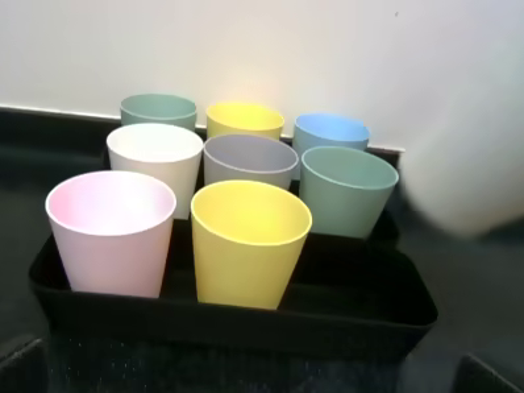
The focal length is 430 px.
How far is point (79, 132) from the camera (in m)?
0.500
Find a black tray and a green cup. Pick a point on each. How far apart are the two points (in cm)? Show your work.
Black tray: at (237, 329), depth ≈ 27.4 cm
Green cup: at (348, 189), depth ≈ 32.6 cm
Gap in the image plane ≈ 12.8 cm
Depth gap = 32.6 − 27.4 = 5.2 cm
Total distance = √(gap in the image plane² + depth gap²) = √(12.8² + 5.2²) = 13.8 cm
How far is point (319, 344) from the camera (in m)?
0.280
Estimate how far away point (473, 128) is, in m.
0.180
